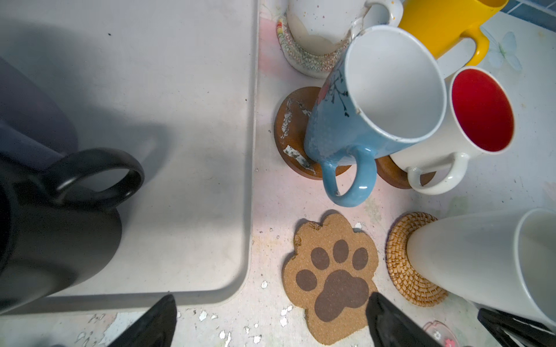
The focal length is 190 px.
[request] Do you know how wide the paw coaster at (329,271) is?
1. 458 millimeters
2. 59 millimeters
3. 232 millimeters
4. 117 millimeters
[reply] 4. 117 millimeters
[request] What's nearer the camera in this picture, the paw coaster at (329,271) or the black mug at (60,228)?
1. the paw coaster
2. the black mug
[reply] 2. the black mug
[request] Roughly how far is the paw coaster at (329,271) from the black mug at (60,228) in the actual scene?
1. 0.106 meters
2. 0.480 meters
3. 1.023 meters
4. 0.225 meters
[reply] 4. 0.225 meters
